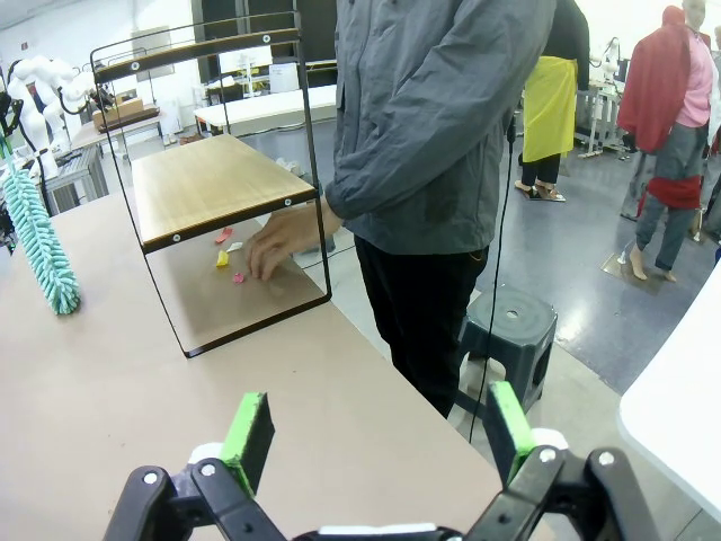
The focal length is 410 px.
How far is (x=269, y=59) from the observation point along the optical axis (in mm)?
4882

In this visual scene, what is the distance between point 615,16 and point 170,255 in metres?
4.792

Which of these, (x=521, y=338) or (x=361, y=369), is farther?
(x=521, y=338)

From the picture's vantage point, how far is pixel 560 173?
10.494ft

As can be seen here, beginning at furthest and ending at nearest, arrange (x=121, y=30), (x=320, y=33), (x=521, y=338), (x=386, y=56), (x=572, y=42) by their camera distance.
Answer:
(x=320, y=33)
(x=121, y=30)
(x=572, y=42)
(x=521, y=338)
(x=386, y=56)

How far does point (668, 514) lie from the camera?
86.3 cm

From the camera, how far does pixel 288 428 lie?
381 millimetres

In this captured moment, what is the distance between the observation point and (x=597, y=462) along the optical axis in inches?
3.35

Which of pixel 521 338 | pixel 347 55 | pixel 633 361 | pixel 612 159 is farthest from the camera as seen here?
pixel 612 159

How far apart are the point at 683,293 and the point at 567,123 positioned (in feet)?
4.674

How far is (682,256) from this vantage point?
201.8cm

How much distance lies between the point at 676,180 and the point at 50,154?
3243 mm

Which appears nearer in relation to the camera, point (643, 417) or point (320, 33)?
point (643, 417)

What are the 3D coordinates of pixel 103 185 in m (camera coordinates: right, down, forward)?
(-1.794, -0.678, 2.383)

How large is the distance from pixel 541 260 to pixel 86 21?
232.58 inches

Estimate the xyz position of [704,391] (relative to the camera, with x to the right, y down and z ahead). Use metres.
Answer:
(0.422, 0.134, 0.355)

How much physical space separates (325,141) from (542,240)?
7.158ft

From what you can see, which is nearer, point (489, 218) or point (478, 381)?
point (489, 218)

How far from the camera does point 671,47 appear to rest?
120.6 centimetres

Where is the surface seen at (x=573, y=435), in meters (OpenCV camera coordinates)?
(0.735, 0.526, 1.197)

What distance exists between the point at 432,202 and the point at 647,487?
3.964ft

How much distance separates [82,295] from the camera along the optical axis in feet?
1.926

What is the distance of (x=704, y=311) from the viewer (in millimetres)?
466
